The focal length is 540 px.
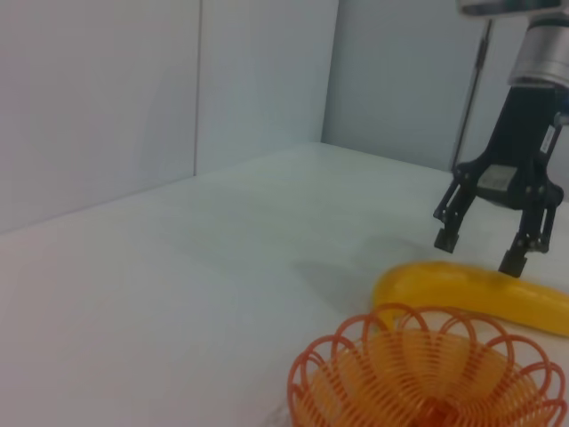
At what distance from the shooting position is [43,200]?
562 mm

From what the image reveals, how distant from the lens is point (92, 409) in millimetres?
341

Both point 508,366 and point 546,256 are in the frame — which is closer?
point 508,366

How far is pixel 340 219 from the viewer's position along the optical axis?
0.679 m

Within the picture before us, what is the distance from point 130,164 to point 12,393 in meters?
0.350

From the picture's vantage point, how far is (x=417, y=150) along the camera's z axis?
3.320ft

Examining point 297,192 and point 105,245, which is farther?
point 297,192

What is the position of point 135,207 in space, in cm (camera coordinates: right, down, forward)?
(-16.9, -1.0, 64.3)

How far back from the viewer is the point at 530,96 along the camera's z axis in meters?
0.437

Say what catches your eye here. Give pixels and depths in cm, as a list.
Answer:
- basket (426, 373): 35.9 cm
- banana (484, 293): 47.7 cm

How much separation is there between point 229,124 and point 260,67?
103mm

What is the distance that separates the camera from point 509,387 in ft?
1.148

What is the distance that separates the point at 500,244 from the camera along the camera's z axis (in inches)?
25.87

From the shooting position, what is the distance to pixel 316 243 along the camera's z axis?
1.986ft

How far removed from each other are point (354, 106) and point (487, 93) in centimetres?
24.2

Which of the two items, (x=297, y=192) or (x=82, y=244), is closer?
(x=82, y=244)

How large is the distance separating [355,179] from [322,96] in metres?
0.248

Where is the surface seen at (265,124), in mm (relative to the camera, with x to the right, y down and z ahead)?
(-21, -148, 881)
